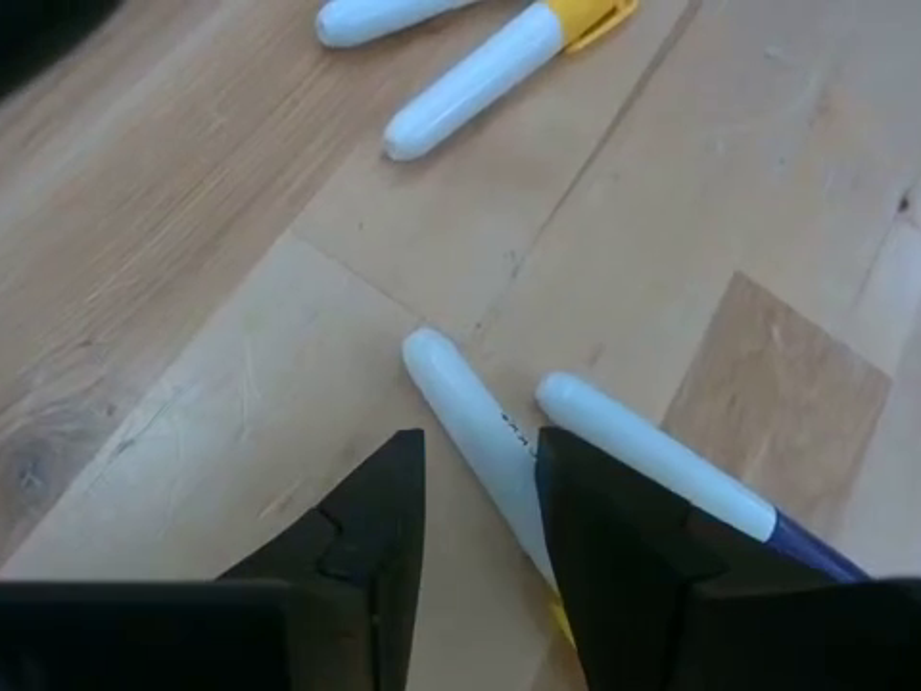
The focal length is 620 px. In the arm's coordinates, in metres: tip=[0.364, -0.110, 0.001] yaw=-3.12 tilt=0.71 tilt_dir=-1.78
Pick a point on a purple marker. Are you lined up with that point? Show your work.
Purple marker: pixel (576, 405)
Going straight down, the gripper lands at: (477, 465)
Gap right in the picture ≈ 0.018 m
Gap up in the picture ≈ 0.011 m
Picture right, in the arm's axes = (cos(yaw), sin(yaw)) = (cos(-3.12), sin(-3.12)) = (-1.000, -0.022)
Picture up, in the arm's axes = (-sin(yaw), cos(yaw)) = (0.022, -1.000)
Move = gap right * picture right + gap up * picture up = 0.018 * (-1.000, -0.022) + 0.011 * (0.022, -1.000) = (-0.018, -0.011) m
Goal = tip + move = (0.364, -0.110) + (-0.018, -0.011) = (0.346, -0.121) m
Length of the move = sqrt((-0.018)^2 + (-0.011)^2) = 0.021 m
Lined up (within 0.02 m)? 0.021 >= 0.02, so no
